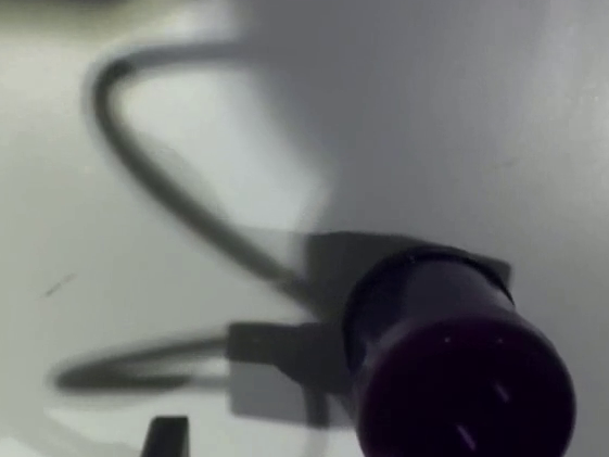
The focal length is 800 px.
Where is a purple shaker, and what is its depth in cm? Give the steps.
Pixel: (461, 378)
Edge pixels: (352, 393), (561, 362)
Size in the image = √((561 - 352)² + (393 - 362)²) = 211 px
Real size ≈ 4.1 cm
Depth = focal length · real size / size in the image = 800 · 4.1 / 211 = 15.5 cm
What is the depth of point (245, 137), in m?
0.201
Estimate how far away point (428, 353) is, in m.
0.157
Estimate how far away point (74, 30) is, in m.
0.192
